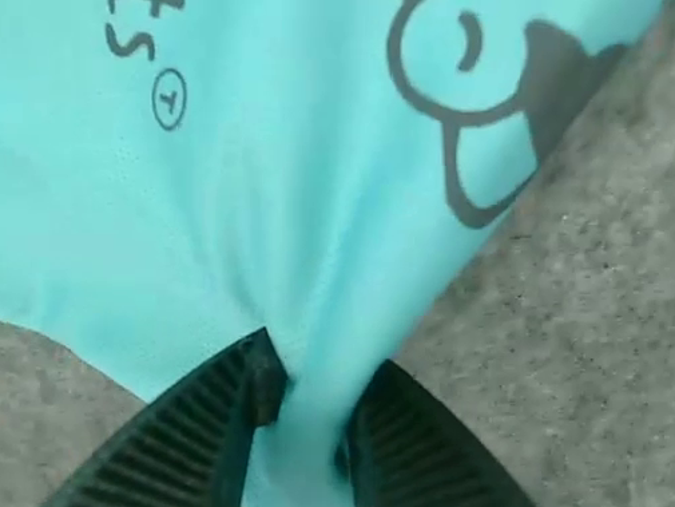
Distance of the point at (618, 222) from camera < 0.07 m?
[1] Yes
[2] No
2
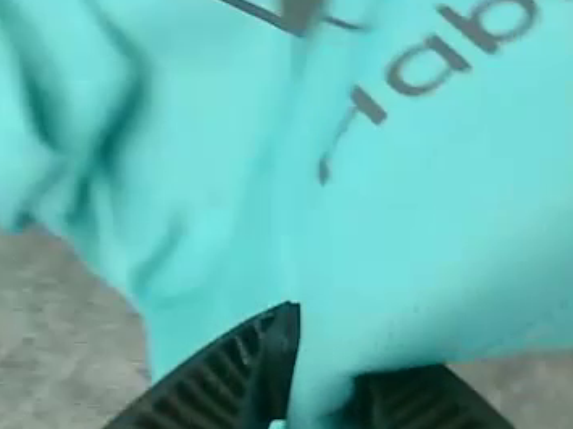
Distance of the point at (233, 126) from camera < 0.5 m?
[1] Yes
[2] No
1
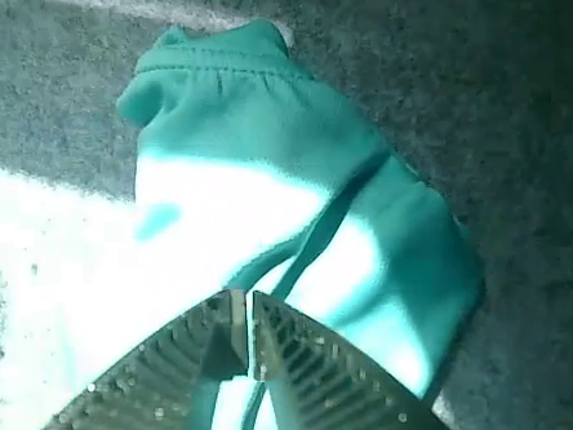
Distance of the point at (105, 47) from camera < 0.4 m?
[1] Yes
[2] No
1
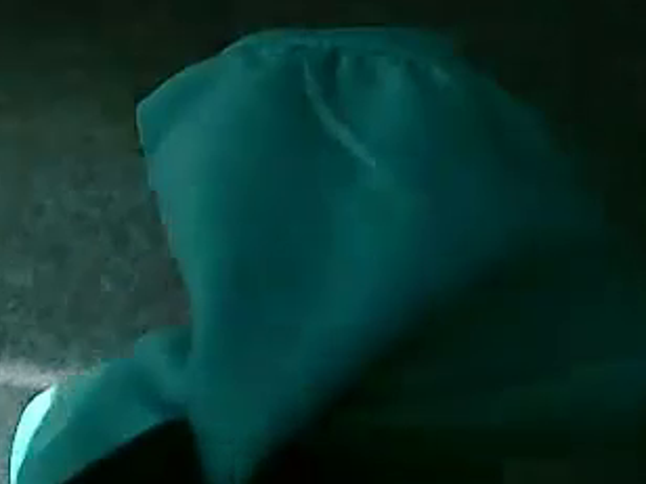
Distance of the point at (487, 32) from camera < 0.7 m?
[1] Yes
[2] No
1
